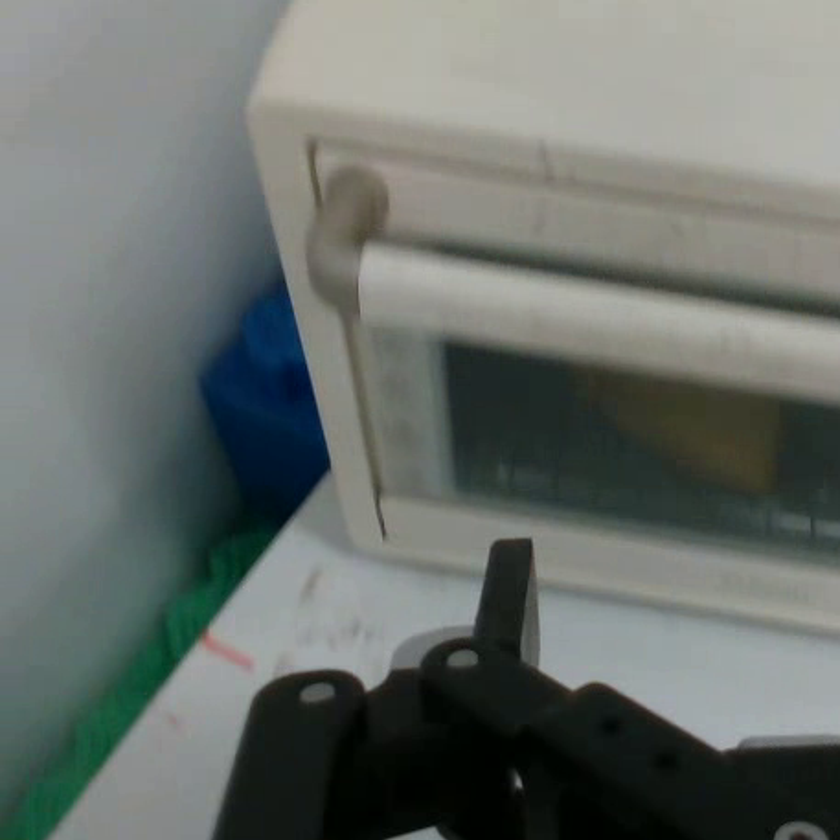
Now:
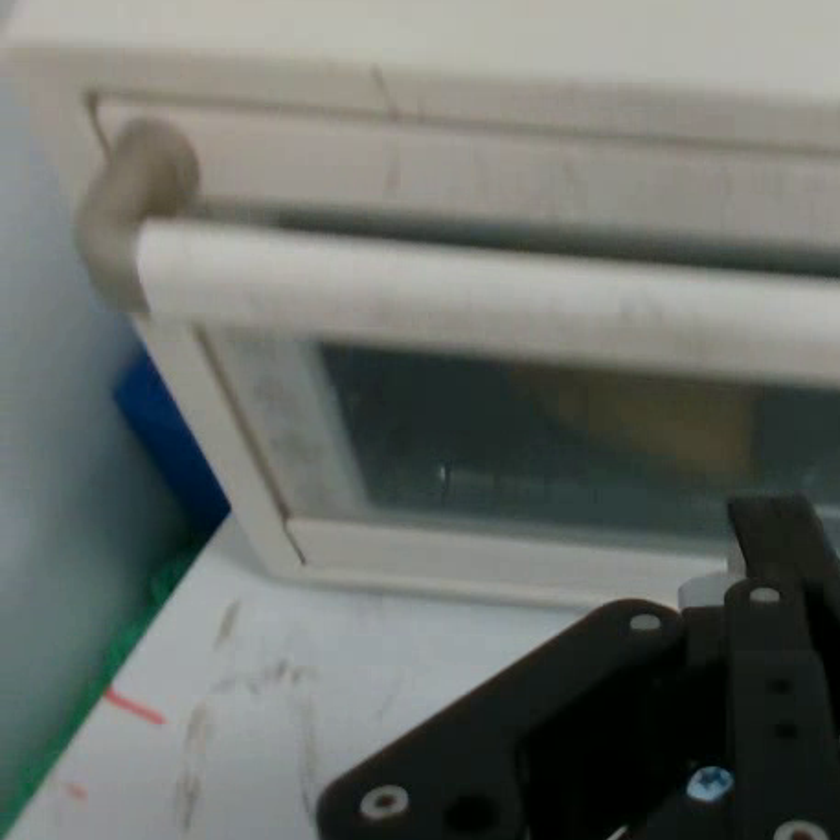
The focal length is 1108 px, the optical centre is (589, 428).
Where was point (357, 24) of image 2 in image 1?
[529, 108]
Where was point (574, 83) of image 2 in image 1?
[692, 165]
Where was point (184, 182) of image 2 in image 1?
[379, 216]
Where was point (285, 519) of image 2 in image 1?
[378, 497]
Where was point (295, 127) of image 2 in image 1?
[470, 181]
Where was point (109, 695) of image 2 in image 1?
[204, 639]
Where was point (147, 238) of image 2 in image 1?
[367, 257]
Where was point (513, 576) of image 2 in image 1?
[564, 561]
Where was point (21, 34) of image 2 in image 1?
[270, 94]
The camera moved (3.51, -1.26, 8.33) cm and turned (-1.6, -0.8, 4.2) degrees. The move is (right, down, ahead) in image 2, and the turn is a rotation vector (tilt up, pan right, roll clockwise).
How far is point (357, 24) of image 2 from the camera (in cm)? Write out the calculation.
In image 1: (529, 108)
Lens distortion: small
Corrected for the turn = (529, 108) rotated by (1.6, 0.8, -4.2) degrees = (519, 79)
Shift in x = 519 − 357 = 162 px
Pixels from centre = 519 − 589 = -70 px
Depth = (focal length × move right − pixels from centre × move ahead) ÷ shift = (1108 × 3.51 − (-70) × 8.33) ÷ 162 = (3889.08 − (-583.1)) ÷ 162 = 4472.18 ÷ 162 = 27.6 cm
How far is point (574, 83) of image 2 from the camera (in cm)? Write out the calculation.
In image 1: (692, 165)
Lens distortion: small
Corrected for the turn = (692, 165) rotated by (1.6, 0.8, -4.2) degrees = (688, 124)
Shift in x = 688 − 574 = 114 px
Pixels from centre = 688 − 589 = 99 px
Depth = (focal length × move right − pixels from centre × move ahead) ÷ shift = (1108 × 3.51 − 99 × 8.33) ÷ 114 = (3889.08 − 824.67) ÷ 114 = 3064.41 ÷ 114 = 26.9 cm
